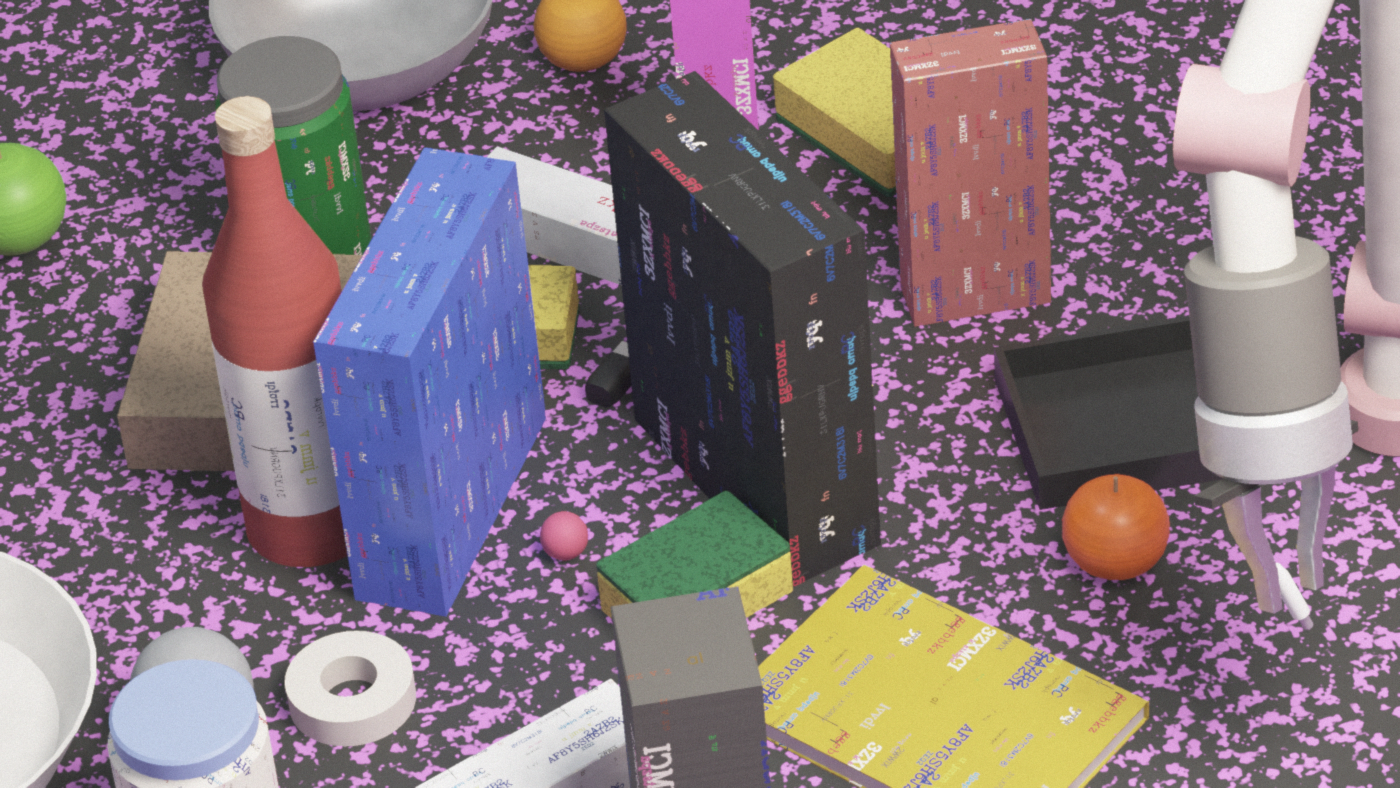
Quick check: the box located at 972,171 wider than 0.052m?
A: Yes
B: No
A

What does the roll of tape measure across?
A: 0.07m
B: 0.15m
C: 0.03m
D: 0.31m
A

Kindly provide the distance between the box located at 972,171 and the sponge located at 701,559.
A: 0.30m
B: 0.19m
A

